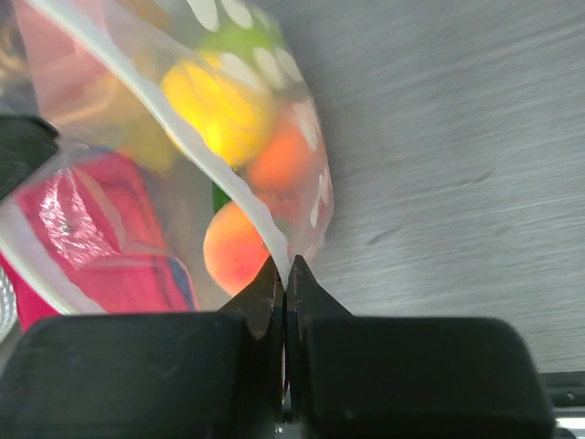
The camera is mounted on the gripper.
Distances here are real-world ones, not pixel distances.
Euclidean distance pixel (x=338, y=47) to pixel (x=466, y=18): 11.3 cm
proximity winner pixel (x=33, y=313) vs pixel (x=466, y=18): pixel (x=466, y=18)
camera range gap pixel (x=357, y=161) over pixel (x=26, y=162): 22.0 cm
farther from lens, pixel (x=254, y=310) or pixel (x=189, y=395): pixel (x=254, y=310)
